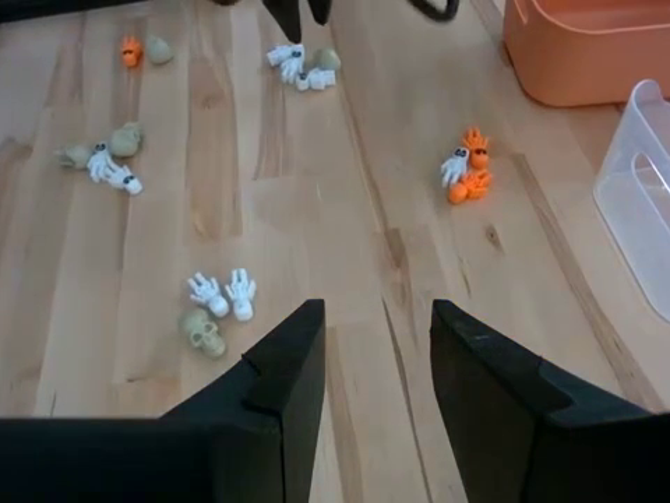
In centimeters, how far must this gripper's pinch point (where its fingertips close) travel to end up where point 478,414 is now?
3.5

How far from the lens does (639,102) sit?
267 millimetres

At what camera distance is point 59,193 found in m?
0.36

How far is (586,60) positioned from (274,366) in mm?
343

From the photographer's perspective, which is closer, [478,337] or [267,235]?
[478,337]

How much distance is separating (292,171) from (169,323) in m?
0.14

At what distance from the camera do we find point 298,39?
1.185 ft

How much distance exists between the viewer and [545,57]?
1.082 feet

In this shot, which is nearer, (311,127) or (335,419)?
(335,419)

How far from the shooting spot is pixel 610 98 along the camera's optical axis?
1.158ft

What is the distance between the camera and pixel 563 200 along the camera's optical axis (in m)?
0.32

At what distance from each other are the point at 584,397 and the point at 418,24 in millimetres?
448

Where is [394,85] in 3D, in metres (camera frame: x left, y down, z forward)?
(-0.052, -0.145, 0.395)

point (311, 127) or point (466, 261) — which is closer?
point (466, 261)

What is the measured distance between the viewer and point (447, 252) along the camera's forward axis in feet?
1.01

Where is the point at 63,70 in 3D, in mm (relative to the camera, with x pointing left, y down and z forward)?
(266, -177, 445)

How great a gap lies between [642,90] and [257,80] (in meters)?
0.30

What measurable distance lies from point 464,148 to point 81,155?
300mm

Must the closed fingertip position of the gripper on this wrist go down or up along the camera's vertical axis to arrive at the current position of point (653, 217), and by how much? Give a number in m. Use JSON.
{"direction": "up", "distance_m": 0.038}

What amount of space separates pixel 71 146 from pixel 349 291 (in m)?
0.28

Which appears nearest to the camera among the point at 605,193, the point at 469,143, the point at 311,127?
the point at 605,193

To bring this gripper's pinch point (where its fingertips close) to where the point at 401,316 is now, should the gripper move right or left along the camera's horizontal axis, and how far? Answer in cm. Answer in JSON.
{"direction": "right", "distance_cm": 2.9}

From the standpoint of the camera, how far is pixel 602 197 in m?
0.31

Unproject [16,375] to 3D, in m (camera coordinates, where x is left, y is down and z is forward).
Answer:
(0.201, 0.078, 0.287)

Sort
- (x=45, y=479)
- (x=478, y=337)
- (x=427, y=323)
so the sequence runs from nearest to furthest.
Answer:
1. (x=45, y=479)
2. (x=478, y=337)
3. (x=427, y=323)

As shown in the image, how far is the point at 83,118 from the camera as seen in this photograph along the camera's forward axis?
1.333 ft

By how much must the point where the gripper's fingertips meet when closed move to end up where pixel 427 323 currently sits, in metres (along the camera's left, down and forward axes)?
(-0.045, 0.027, 0.173)
